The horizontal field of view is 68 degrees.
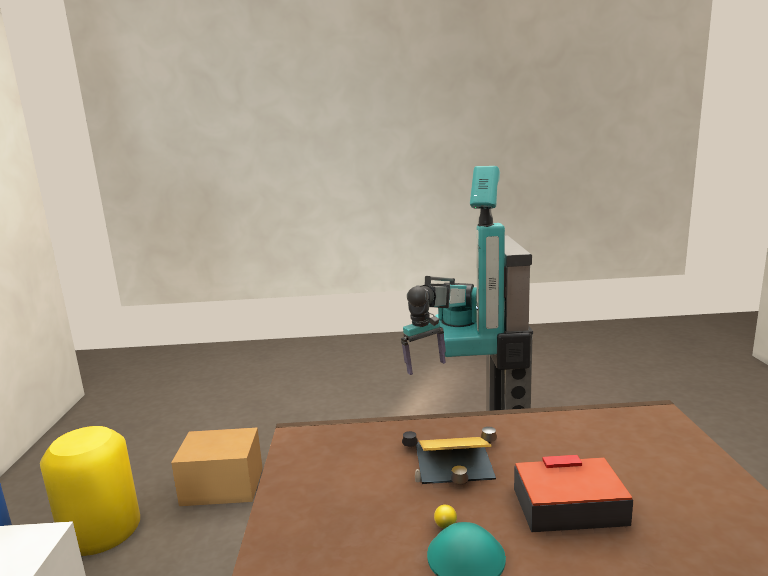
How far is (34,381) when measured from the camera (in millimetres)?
3657

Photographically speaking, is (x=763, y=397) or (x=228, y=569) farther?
(x=763, y=397)

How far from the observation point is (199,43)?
18.645ft

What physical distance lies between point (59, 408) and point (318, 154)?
3.430 meters

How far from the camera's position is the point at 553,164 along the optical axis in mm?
6122

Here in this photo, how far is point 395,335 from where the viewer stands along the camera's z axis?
512.6 cm

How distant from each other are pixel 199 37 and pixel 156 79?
610mm

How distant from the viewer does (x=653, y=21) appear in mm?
5753

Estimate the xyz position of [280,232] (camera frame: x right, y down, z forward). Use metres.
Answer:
(-1.132, -0.607, 6.238)

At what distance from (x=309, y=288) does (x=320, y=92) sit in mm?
2099

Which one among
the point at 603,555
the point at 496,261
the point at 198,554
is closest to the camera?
the point at 603,555

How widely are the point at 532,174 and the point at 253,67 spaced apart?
122.40 inches

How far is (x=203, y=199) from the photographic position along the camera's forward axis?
611.3cm

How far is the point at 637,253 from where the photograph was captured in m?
6.427

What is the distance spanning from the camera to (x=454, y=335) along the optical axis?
2.530m

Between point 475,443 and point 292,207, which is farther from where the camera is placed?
point 292,207

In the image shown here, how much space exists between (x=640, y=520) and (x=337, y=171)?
5.077 metres

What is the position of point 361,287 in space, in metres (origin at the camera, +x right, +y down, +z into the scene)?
(-0.254, -0.006, 6.441)

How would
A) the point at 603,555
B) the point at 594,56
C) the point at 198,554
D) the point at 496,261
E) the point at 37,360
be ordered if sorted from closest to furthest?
1. the point at 603,555
2. the point at 496,261
3. the point at 198,554
4. the point at 37,360
5. the point at 594,56

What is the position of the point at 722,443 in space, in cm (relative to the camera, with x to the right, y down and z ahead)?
(192.4, 88.4, 324.3)

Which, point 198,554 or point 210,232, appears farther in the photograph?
point 210,232

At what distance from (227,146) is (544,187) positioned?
3407 mm

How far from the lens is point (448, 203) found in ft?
20.357
